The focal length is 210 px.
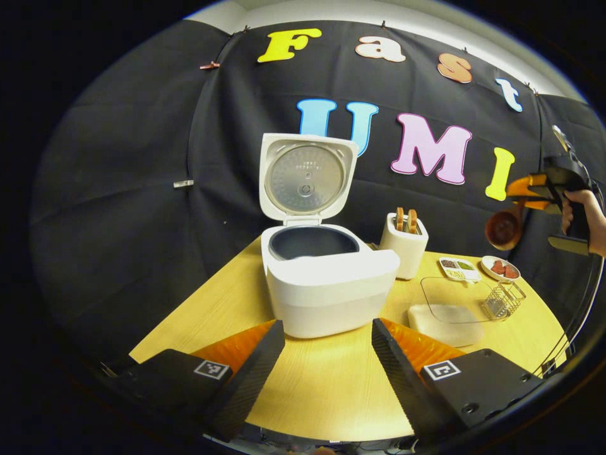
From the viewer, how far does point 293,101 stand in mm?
687

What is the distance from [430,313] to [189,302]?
569 millimetres

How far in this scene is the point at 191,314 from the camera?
376 mm

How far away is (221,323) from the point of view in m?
0.368

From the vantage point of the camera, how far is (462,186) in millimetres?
642

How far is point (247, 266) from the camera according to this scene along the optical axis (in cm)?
58.8

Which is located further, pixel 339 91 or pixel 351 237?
pixel 339 91

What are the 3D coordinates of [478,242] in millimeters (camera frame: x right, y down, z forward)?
(826, 76, 690)

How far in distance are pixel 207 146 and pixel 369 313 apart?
0.927 meters

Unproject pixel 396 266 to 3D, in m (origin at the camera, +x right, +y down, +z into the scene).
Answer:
(0.152, 0.074, 0.299)

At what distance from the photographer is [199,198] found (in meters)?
0.837

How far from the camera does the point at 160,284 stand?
697 millimetres

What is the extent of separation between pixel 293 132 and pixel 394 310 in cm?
78.2

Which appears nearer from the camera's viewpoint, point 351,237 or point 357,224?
point 351,237

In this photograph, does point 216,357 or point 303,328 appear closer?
point 216,357

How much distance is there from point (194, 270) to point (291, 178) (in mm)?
753

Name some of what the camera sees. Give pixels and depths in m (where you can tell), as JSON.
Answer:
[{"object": "plate", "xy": [500, 268]}, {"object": "wooden spoon", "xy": [504, 229]}, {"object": "clear tray", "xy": [457, 296]}, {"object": "rice cooker", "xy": [328, 284], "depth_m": 0.274}, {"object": "white toaster", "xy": [404, 244], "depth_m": 0.493}, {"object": "pale block", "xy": [447, 322], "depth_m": 0.308}]

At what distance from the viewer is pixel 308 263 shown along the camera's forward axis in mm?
293
